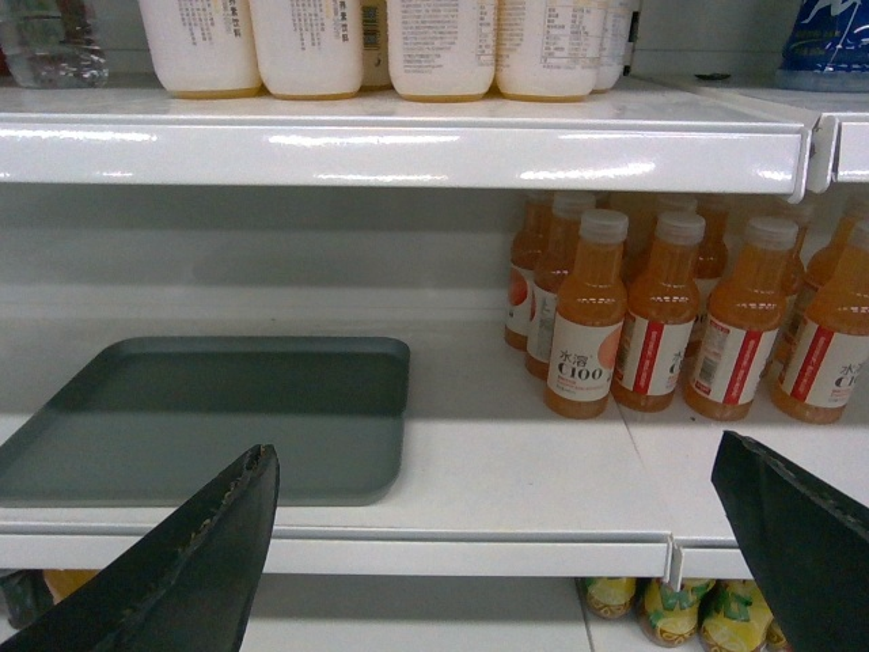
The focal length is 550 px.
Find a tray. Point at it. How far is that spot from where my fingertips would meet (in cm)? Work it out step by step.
Where the fingertips would meet: at (494, 459), depth ≈ 10.1 cm
Tray: at (83, 451), depth ≈ 48.3 cm
Ahead = object depth - fingertip depth = 48.3 - 10.1 = 38.2 cm
Right of the fingertips ≈ -33.1 cm
Down from the fingertips ≈ 8.0 cm
Straight-line distance = √(ahead² + right² + down²) = √(38.2² + (-33.1)² + 8.0²) = 51.2 cm
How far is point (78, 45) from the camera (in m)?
0.39
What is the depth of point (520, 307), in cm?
61.2
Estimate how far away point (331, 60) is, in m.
0.32
